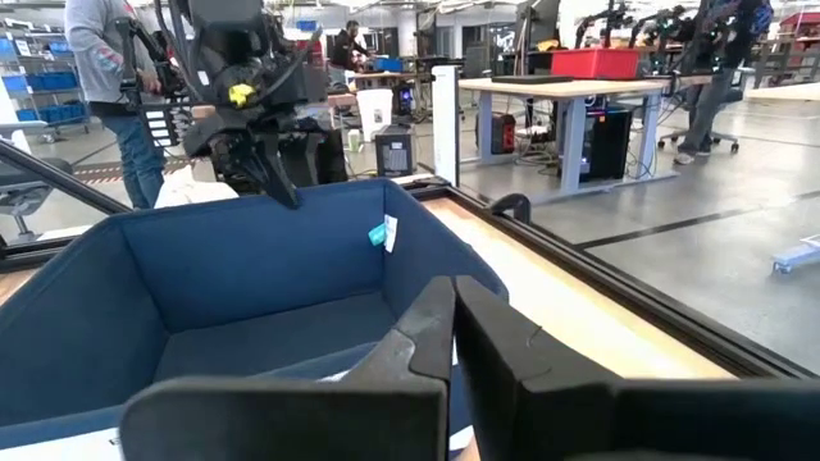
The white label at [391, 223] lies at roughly 0.44 metres from the camera.
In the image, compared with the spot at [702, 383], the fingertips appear higher.
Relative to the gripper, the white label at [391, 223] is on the left.
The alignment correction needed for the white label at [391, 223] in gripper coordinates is 0.03 metres left and 0.09 metres down.
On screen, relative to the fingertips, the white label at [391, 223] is higher.
